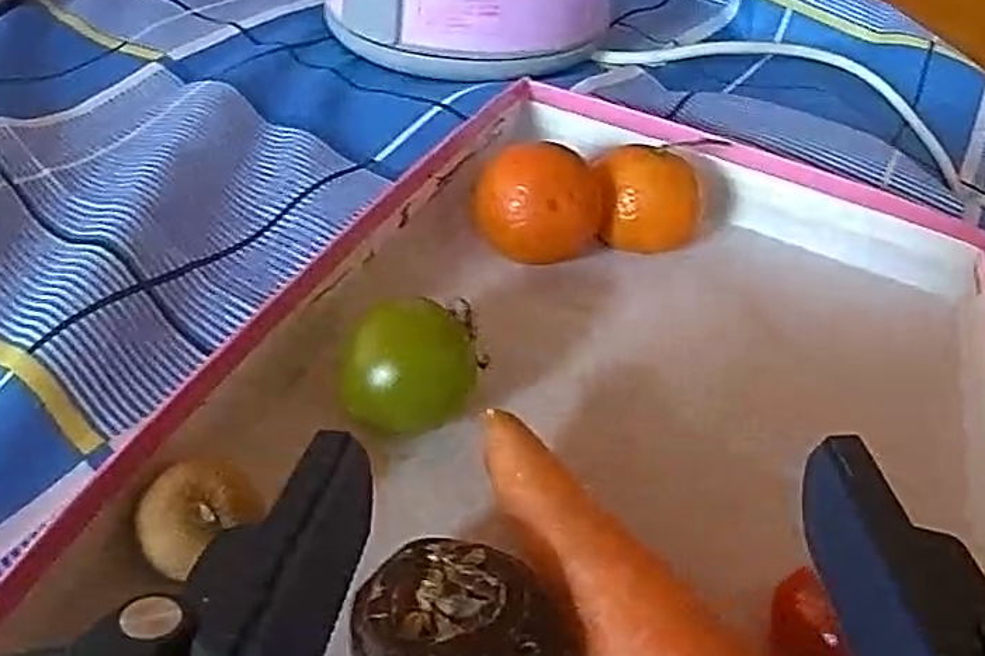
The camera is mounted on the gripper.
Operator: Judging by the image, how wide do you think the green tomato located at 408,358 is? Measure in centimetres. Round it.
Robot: roughly 3 centimeters
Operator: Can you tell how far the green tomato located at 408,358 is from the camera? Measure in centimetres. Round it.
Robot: roughly 20 centimeters
